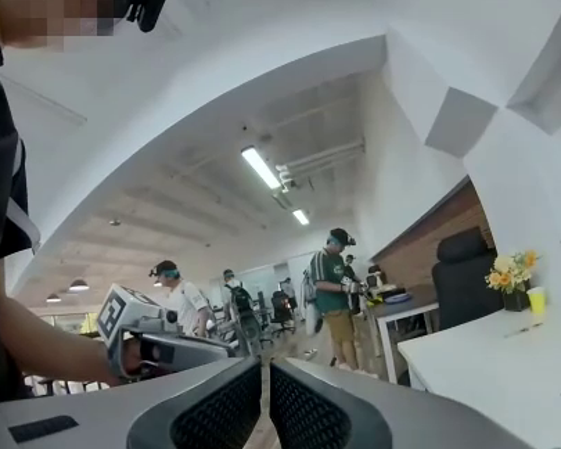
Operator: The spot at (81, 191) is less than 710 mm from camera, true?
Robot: No
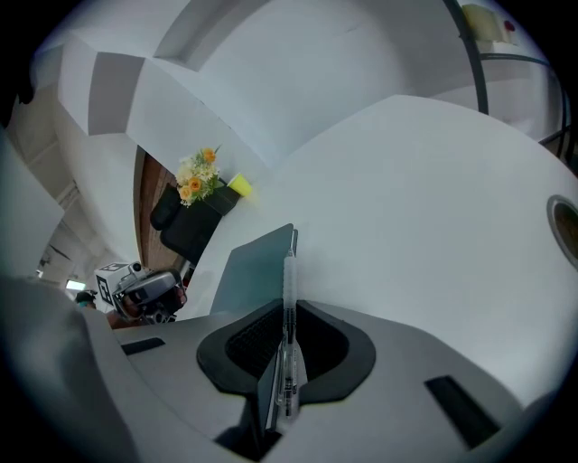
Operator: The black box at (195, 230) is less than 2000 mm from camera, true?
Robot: Yes
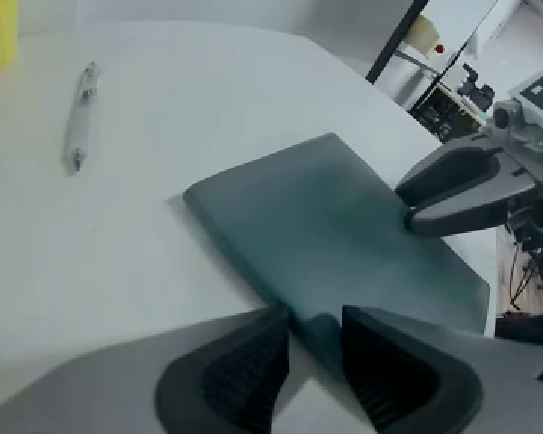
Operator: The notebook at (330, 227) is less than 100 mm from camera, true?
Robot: No
